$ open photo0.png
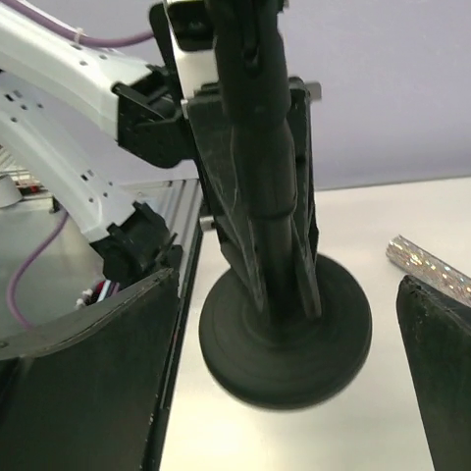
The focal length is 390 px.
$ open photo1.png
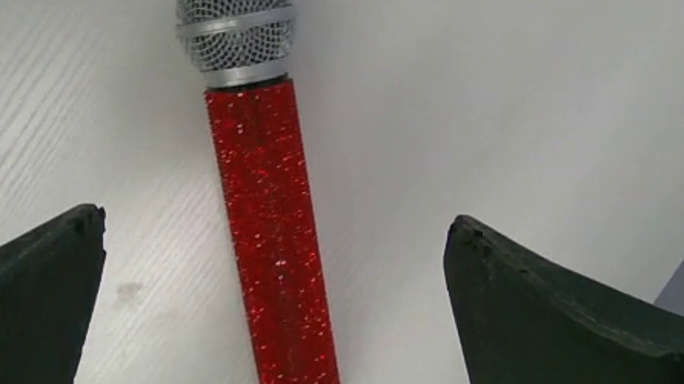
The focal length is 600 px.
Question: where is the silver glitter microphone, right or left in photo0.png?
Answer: Right

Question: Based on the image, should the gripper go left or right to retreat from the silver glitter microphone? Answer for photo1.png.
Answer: Right

